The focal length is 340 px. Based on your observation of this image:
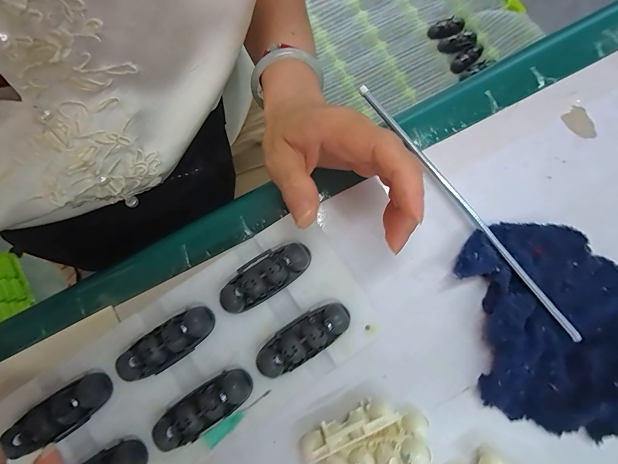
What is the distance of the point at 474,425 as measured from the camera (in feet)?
0.732

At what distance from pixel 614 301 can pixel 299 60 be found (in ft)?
0.915

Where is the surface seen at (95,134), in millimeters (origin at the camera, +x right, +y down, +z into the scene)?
(-141, -65, 224)

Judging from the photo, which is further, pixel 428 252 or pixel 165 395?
pixel 428 252

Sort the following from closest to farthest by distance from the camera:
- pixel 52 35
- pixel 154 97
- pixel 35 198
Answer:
pixel 52 35, pixel 35 198, pixel 154 97

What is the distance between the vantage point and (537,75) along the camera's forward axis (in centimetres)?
26.4

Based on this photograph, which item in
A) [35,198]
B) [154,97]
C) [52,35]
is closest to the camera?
[52,35]

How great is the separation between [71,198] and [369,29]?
52.4 cm

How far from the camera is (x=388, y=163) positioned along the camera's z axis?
0.536 ft

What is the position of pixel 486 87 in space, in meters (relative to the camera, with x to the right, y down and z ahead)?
(0.139, -0.114, 0.267)

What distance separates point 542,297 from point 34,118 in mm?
340

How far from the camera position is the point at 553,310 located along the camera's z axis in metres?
0.218

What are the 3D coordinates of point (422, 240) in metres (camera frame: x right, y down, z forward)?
(0.081, 0.006, 0.243)

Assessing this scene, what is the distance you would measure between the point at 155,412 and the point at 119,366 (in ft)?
0.121

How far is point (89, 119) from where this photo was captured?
0.729 ft

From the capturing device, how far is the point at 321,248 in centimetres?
22.6

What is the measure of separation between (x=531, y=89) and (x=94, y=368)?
0.368 metres

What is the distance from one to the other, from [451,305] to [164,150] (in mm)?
237

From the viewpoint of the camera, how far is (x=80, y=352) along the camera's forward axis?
224 millimetres

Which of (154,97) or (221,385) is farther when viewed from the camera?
(154,97)

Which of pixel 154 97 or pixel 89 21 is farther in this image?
pixel 154 97

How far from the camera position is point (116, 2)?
189 millimetres

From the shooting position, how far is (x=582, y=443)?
21.8cm
